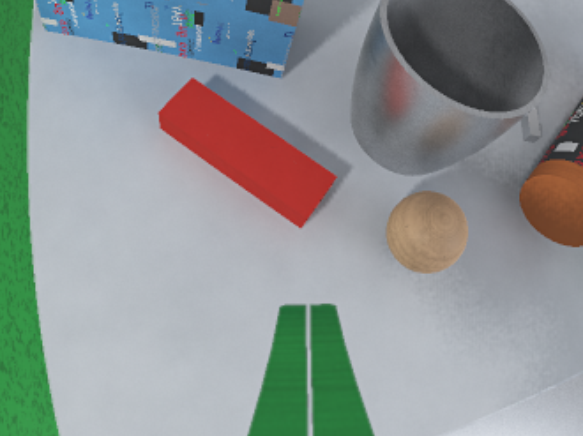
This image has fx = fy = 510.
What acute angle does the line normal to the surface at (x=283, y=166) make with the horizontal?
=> approx. 90 deg
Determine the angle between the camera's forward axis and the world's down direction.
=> approx. 21 deg
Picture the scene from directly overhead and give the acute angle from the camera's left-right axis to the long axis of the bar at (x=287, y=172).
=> approx. 34 deg
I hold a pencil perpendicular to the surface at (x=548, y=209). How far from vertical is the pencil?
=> approx. 90 deg
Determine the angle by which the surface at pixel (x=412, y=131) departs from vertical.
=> approx. 4 deg
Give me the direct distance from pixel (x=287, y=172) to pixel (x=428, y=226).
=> approx. 76 millimetres
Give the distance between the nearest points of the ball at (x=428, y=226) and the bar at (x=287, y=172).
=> approx. 33 millimetres
